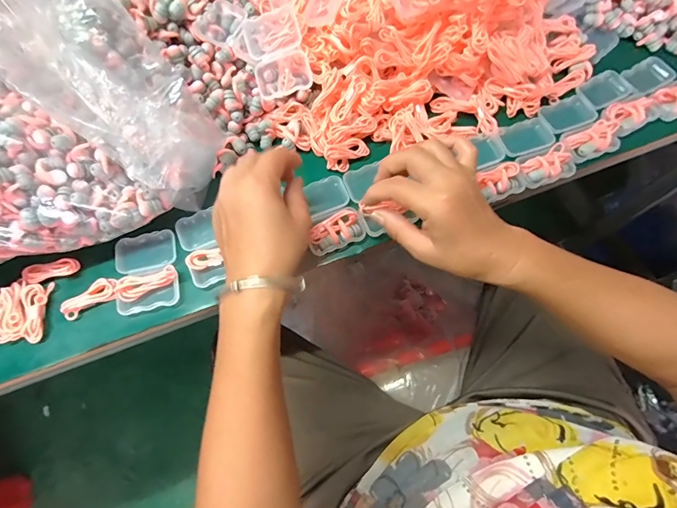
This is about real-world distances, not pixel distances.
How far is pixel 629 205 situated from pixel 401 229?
951mm

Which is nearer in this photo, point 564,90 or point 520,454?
point 520,454

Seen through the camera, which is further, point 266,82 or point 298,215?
point 266,82

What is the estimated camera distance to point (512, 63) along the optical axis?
0.396 metres

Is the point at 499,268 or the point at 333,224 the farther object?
the point at 333,224

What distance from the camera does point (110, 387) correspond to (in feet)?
3.431

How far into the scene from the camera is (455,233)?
0.287 metres

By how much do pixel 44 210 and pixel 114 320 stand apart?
0.359 feet

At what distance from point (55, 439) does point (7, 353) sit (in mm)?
861

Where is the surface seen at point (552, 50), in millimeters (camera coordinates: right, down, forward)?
(245, -233, 439)

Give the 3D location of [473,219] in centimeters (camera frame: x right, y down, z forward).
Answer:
(10.2, -2.6, 29.1)

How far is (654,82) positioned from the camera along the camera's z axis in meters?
0.447

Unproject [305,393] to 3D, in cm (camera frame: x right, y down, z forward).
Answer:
(-3.9, 16.8, 46.1)

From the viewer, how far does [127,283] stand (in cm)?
34.6

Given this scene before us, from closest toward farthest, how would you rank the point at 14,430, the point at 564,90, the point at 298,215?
the point at 298,215 < the point at 564,90 < the point at 14,430

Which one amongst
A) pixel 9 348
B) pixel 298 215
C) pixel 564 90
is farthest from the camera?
pixel 564 90

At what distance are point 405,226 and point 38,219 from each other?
0.294 meters

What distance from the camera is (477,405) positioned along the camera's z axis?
41.4 cm

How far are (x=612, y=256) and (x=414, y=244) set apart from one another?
955mm

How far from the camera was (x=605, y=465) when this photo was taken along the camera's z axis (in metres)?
0.265

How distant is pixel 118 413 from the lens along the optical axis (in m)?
1.013

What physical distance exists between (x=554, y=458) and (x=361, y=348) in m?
0.586

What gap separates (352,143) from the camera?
403mm
